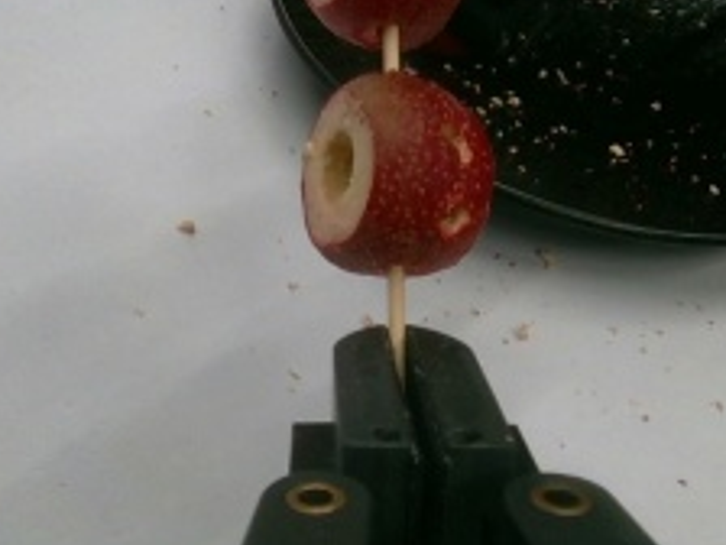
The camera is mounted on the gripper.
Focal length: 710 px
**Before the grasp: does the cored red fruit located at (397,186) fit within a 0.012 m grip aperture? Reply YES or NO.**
NO

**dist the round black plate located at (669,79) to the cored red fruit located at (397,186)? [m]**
0.199 m

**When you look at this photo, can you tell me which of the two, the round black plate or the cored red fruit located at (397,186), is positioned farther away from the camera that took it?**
the round black plate

